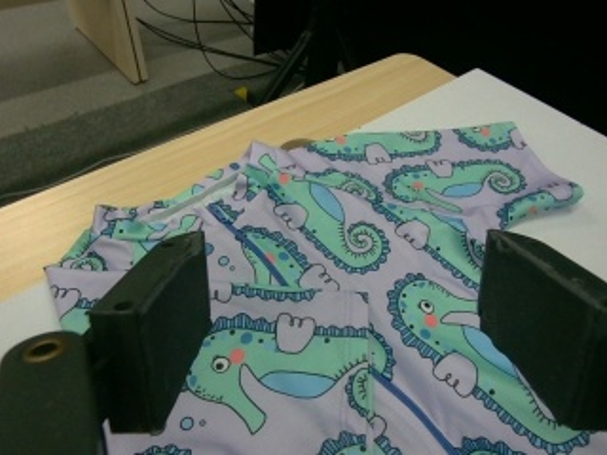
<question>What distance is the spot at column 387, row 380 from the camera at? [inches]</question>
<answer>It's roughly 8.4 in from the lens.</answer>
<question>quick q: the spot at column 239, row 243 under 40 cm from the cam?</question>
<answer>Yes</answer>
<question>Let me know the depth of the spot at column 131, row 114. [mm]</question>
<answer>It's 1453 mm away.</answer>
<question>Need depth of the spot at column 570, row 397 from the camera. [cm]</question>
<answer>7.1 cm from the camera.</answer>
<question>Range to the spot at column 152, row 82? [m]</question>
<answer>Maybe 1.590 m.</answer>
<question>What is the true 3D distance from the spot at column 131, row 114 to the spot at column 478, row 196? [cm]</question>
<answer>Approximately 140.2 cm.</answer>
